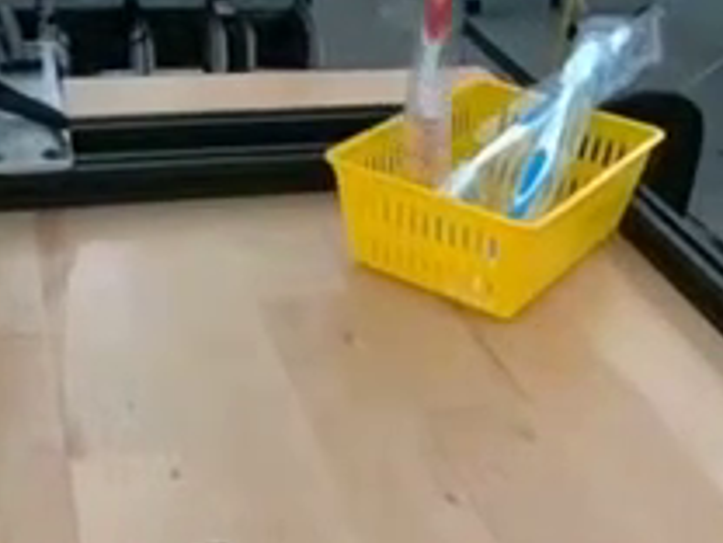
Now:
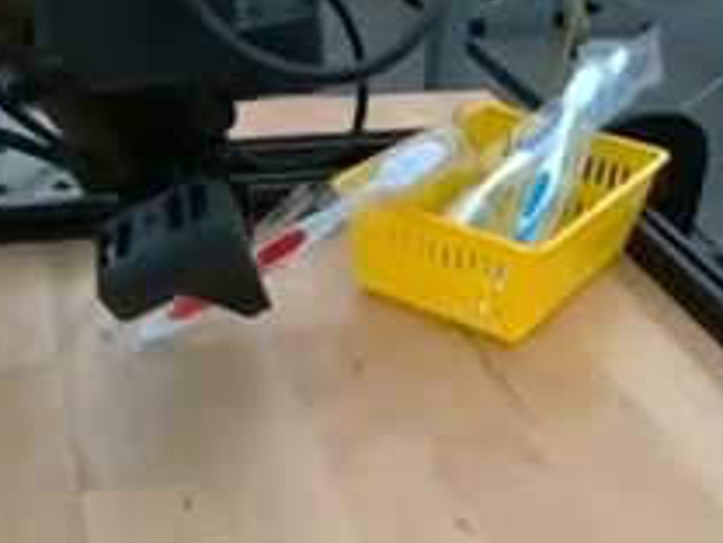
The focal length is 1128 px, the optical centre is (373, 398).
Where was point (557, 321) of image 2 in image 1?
[550, 298]
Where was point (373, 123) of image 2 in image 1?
[367, 97]
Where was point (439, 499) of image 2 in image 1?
[429, 473]
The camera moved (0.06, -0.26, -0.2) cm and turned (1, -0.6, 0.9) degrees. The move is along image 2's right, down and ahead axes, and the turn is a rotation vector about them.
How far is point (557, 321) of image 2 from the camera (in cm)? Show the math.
Same point in image 1: (550, 298)
Lens distortion: small
Corrected for the turn = (550, 298) rotated by (-1, 0.6, -0.9) degrees = (560, 315)
Parallax in y = 315 - 321 = -6 px, too small to triangulate
Depth ~ 54.5 cm
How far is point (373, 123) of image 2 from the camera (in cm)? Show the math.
Same point in image 1: (367, 97)
Lens distortion: small
Corrected for the turn = (367, 97) rotated by (-1, 0.6, -0.9) degrees = (374, 118)
Parallax in y = 118 - 123 = -5 px, too small to triangulate
Depth ~ 72.7 cm
